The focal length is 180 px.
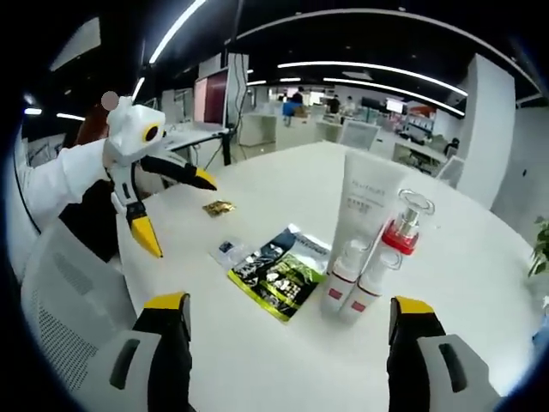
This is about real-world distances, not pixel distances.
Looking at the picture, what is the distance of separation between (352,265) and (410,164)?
12.403ft

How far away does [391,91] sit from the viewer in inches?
138.89

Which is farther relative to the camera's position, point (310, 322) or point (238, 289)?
point (238, 289)

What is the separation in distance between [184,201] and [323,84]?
554.6cm

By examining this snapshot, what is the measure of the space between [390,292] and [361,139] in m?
1.809

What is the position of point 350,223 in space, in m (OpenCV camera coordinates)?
(0.066, 0.009, 0.176)

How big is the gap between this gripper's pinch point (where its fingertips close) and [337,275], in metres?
0.058

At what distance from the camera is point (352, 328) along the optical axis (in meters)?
0.190

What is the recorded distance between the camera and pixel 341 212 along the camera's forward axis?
181 mm

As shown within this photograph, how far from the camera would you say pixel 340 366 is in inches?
5.83

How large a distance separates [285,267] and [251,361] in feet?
0.496

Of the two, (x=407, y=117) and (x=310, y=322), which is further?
(x=407, y=117)

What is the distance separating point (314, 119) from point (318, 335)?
8.845ft

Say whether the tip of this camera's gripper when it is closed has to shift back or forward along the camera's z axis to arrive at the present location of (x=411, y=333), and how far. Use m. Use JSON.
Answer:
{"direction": "back", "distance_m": 0.073}

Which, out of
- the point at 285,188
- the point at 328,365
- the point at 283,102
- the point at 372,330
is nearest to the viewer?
the point at 328,365

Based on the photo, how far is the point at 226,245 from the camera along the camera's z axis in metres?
0.308

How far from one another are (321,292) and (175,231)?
1.003 feet

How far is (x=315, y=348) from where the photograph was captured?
0.560 feet

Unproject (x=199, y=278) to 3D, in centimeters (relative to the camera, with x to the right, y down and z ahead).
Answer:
(-13.3, 9.9, 24.5)

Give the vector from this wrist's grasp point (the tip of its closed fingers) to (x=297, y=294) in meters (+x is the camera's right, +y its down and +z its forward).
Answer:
(0.005, 0.056, 0.105)

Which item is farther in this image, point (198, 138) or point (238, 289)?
point (198, 138)

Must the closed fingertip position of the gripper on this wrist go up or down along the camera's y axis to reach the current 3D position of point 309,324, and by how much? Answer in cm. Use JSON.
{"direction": "down", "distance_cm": 8.4}

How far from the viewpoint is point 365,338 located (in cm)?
17.6

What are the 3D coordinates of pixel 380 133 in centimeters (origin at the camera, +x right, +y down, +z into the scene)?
(135.4, -115.6, 215.8)

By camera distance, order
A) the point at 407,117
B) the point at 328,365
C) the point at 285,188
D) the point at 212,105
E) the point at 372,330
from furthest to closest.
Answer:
the point at 407,117, the point at 212,105, the point at 285,188, the point at 372,330, the point at 328,365

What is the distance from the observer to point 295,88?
4368 mm

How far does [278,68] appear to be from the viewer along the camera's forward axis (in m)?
3.982
